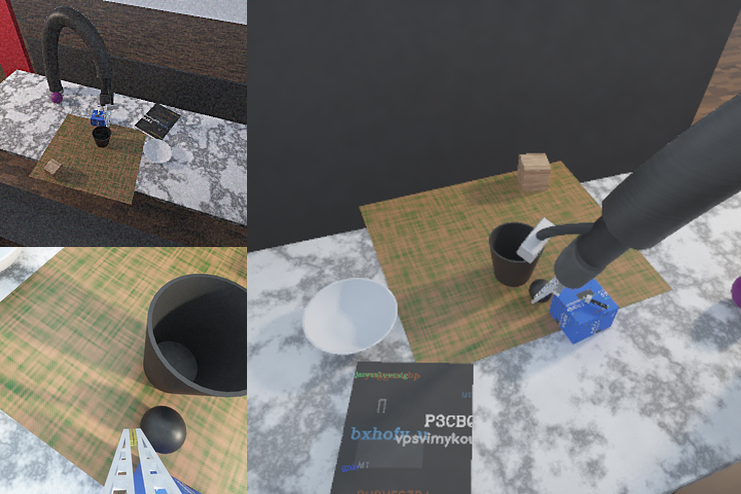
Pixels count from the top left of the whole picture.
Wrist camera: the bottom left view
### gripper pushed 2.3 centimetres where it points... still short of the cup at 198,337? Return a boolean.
True

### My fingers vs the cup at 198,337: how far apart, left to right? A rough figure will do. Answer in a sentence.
The lateral move that lines the hand up with the cup at 198,337 is 3 inches to the right.

